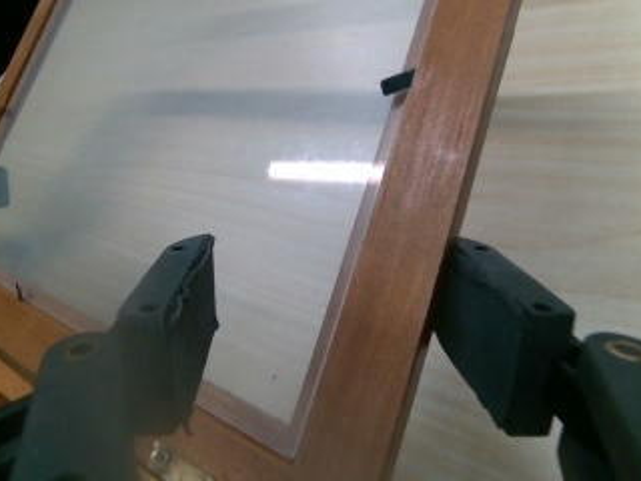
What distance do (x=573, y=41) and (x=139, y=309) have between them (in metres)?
0.21

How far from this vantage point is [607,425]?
0.189 ft

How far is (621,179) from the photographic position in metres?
0.15

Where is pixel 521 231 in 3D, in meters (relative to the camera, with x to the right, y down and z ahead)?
(0.070, -0.003, 0.158)

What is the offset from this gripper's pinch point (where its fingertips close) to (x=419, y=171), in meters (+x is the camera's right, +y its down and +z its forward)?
(0.021, -0.021, -0.020)

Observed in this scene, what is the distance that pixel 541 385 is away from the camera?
7.2 centimetres

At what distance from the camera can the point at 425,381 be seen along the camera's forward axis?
143 mm

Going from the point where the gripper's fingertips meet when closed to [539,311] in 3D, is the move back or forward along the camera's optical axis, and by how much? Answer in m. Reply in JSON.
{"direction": "back", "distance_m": 0.042}

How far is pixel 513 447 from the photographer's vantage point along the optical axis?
0.415ft

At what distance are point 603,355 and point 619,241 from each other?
9.6 centimetres

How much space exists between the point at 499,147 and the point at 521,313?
124 mm

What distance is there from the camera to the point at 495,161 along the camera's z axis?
176mm

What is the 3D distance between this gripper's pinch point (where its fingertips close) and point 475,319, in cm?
4.4

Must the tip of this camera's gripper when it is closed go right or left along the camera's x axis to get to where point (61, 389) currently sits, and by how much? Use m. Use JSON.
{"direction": "left", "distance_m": 0.034}

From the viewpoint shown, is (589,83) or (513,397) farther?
(589,83)

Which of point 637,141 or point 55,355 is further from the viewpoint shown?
point 637,141

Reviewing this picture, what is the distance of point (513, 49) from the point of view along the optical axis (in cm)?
20.2

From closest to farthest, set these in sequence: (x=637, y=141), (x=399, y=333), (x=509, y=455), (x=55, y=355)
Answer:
(x=55, y=355) → (x=399, y=333) → (x=509, y=455) → (x=637, y=141)

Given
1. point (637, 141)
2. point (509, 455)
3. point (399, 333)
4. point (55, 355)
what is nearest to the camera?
point (55, 355)

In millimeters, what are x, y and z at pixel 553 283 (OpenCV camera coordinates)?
(74, 14, 145)

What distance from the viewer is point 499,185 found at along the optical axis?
0.17 m

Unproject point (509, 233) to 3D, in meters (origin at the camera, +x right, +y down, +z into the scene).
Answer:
(0.066, -0.002, 0.159)

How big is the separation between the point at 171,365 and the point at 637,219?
150 mm

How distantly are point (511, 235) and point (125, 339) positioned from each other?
13.4 centimetres

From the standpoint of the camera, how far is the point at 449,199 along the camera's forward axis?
0.09m
